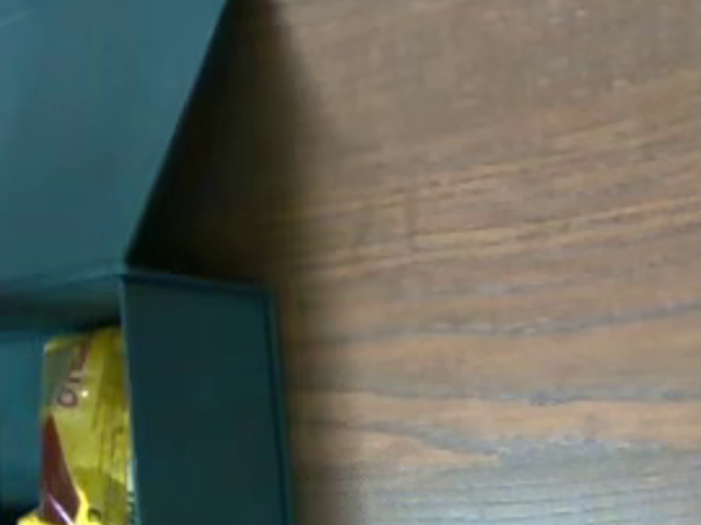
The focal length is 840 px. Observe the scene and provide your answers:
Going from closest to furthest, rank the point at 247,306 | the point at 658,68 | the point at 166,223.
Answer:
the point at 658,68, the point at 247,306, the point at 166,223

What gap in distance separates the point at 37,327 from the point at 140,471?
128 mm

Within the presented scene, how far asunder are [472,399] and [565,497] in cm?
5.1

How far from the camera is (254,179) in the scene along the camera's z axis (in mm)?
380

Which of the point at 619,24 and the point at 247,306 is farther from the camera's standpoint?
the point at 247,306

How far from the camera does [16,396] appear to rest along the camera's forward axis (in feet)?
1.430

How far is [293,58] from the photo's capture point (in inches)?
14.84

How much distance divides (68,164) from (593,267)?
0.208 metres

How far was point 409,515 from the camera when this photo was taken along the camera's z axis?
321 mm

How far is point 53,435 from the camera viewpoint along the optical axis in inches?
14.35

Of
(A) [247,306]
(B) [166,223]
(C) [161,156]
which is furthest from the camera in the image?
(B) [166,223]

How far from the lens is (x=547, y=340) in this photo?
0.301 meters

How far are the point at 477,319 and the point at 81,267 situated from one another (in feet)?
0.460

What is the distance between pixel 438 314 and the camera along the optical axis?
0.326m

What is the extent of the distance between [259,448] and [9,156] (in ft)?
0.539

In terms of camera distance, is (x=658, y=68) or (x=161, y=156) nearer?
(x=658, y=68)

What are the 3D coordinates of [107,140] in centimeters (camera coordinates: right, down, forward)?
(-9.1, -4.6, 34.9)

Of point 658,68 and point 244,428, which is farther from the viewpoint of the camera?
point 244,428

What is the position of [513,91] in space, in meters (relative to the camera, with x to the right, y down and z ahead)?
(0.063, -0.065, 0.321)

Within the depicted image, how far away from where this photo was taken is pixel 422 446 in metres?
0.322

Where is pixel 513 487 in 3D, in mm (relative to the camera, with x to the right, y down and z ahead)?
(61, 83, 301)

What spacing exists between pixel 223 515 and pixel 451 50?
198 mm

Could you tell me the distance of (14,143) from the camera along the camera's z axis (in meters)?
0.388
